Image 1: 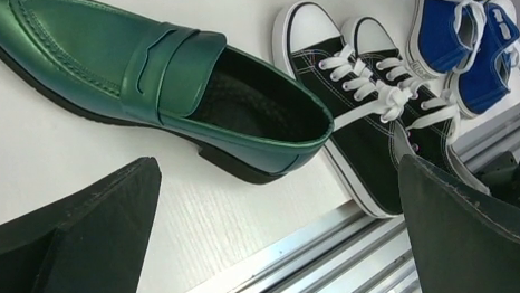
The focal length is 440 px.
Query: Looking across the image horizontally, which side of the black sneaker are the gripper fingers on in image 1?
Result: Left.
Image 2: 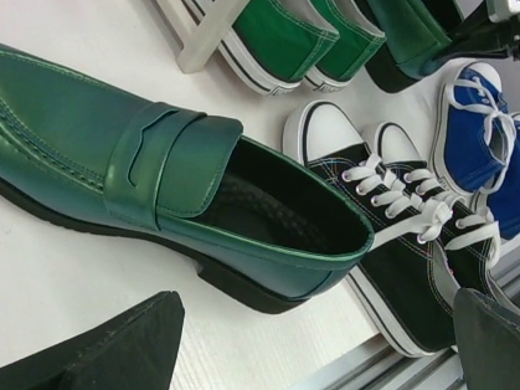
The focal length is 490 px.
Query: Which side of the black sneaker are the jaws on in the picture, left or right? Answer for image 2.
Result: Left.
